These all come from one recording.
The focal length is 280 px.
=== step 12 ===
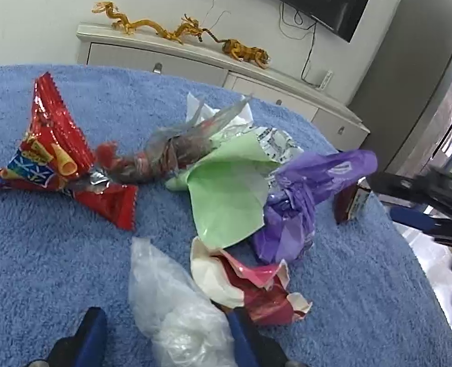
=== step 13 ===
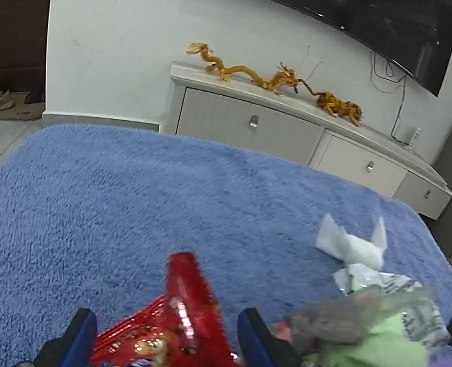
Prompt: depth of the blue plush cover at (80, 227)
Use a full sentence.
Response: The distance between the camera and the blue plush cover at (80, 227) comes out to 17.8cm.

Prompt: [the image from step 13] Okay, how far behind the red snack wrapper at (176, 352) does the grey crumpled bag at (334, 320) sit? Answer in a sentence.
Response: The distance from the camera to the grey crumpled bag at (334, 320) exceeds that to the red snack wrapper at (176, 352) by 4.1cm.

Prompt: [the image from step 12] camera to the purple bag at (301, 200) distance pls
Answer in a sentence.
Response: By my estimate, the purple bag at (301, 200) is 17.1cm from the camera.

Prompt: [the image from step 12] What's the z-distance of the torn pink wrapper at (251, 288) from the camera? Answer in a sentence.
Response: From where the picture was taken, the torn pink wrapper at (251, 288) is about 12.9cm away.

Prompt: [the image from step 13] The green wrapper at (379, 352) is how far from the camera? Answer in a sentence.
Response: The estimated depth of the green wrapper at (379, 352) from the camera is 11.0cm.

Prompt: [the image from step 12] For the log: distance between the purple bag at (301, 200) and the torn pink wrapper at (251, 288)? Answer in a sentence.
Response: Between the purple bag at (301, 200) and the torn pink wrapper at (251, 288), the distance is 6.7cm.

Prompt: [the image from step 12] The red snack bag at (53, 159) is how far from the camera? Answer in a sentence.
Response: The range from the camera to the red snack bag at (53, 159) is 12.1cm.

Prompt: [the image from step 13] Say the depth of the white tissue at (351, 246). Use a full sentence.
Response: The distance between the camera and the white tissue at (351, 246) comes out to 20.9cm.

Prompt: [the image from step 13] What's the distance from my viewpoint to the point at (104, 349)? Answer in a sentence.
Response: Relative to the camera, the point at (104, 349) sits at a depth of 10.5cm.

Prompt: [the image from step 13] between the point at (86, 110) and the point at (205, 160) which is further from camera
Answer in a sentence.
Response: Looking at the point at (86, 110) and the point at (205, 160), the one further back is the point at (86, 110).

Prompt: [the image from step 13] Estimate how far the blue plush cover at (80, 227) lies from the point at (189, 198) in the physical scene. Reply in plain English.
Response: Straight-line distance, the point at (189, 198) to the blue plush cover at (80, 227): 9.6cm.

